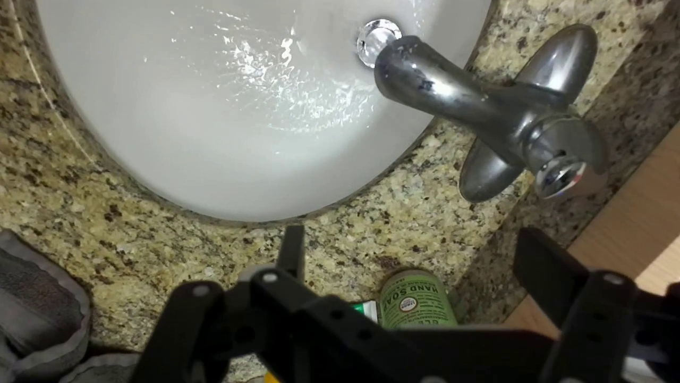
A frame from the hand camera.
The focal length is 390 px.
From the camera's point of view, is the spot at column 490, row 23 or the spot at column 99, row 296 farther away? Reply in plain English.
It's the spot at column 99, row 296.
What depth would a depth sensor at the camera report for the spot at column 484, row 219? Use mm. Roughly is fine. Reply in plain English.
It's 355 mm away.
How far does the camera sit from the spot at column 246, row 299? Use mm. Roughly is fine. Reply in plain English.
113 mm, roughly.
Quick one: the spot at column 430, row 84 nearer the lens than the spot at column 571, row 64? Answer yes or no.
yes
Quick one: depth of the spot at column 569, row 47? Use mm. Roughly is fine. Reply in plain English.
It's about 277 mm away.
